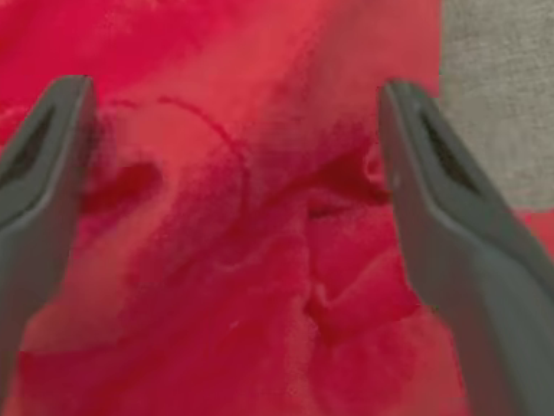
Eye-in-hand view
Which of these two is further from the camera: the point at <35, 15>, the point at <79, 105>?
The more distant is the point at <35, 15>.
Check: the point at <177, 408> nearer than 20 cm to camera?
Yes.
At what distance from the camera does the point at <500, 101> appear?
Estimated at 18.0 cm.
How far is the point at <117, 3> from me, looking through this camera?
Close to 13.1 cm.
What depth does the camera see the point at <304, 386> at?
The camera is 11.3 cm from the point at <304, 386>.
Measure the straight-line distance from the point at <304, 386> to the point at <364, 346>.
approx 1.2 cm
